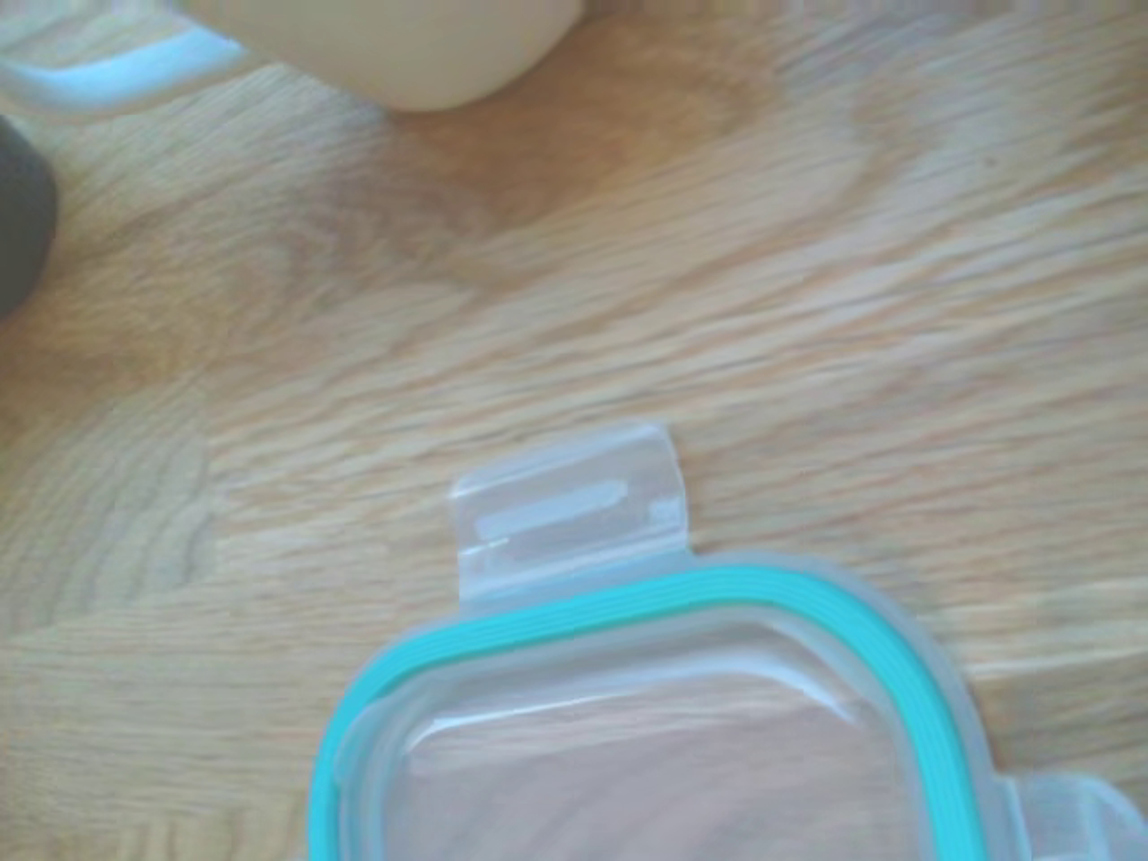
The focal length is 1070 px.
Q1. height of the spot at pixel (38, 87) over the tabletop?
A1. 5.3 centimetres

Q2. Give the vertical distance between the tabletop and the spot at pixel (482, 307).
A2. 0.0 centimetres

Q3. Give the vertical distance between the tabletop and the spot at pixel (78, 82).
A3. 4.8 centimetres

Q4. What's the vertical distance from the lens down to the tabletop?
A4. 17.5 centimetres

